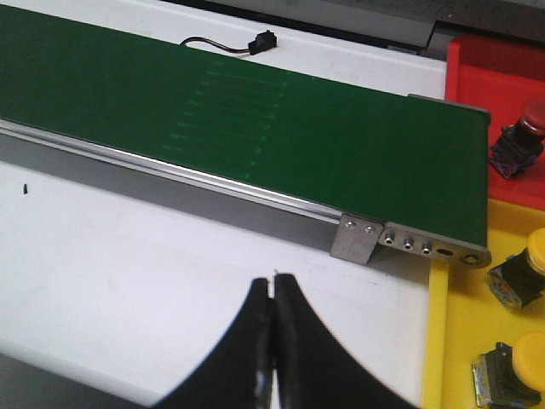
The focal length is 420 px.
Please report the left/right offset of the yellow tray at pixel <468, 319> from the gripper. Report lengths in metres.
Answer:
From here, 0.161 metres to the right.
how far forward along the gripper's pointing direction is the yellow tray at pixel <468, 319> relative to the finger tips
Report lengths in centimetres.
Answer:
19.6 centimetres in the pointing direction.
